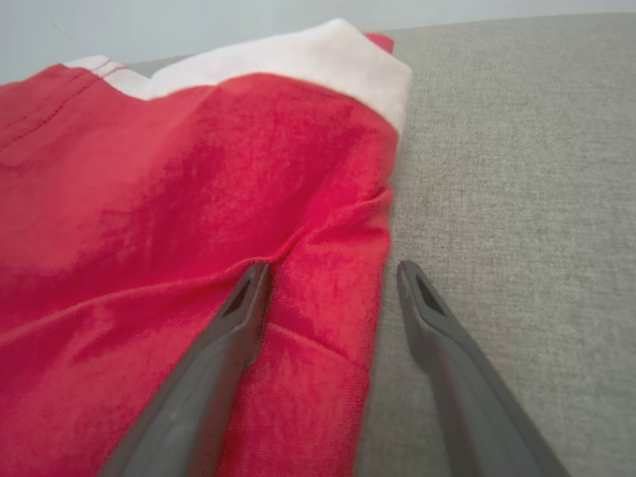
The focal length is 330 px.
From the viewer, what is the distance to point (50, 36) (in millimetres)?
574

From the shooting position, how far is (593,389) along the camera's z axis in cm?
6.4

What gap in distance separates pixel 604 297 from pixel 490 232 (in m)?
0.033

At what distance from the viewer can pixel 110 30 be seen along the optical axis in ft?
1.779

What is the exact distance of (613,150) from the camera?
10.1cm

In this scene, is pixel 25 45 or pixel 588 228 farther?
pixel 25 45

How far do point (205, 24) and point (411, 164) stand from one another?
1.658 feet

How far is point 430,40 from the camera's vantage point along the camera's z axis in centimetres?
18.9

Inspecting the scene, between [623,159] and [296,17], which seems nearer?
[623,159]

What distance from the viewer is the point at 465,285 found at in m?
0.087

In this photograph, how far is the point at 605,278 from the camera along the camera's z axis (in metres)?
0.077

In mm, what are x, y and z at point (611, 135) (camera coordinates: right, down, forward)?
(102, -36, 105)

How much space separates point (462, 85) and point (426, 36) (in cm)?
7.0

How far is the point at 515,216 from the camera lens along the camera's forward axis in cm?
9.6

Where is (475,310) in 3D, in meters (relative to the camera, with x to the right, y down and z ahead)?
(0.042, 0.019, 0.082)

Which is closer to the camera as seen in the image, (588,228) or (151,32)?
(588,228)

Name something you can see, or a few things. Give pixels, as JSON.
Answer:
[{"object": "red cloth", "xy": [153, 232]}]

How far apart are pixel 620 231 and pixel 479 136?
0.191 feet
